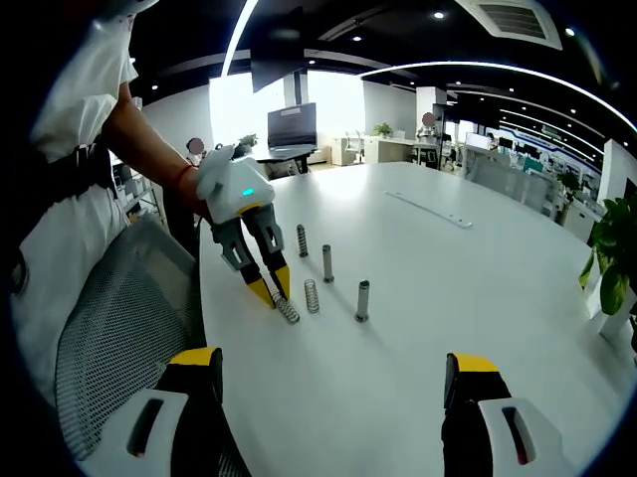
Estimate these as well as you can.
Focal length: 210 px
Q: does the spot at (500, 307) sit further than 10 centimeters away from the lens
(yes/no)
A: yes
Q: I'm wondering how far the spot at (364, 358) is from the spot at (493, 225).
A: about 53.8 centimeters
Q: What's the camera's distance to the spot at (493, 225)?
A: about 46.3 centimeters
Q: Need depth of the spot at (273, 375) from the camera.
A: about 19.2 centimeters
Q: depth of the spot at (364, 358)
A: about 20.7 centimeters
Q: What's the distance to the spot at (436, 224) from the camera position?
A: about 46.4 centimeters
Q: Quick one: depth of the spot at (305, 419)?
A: about 15.2 centimeters
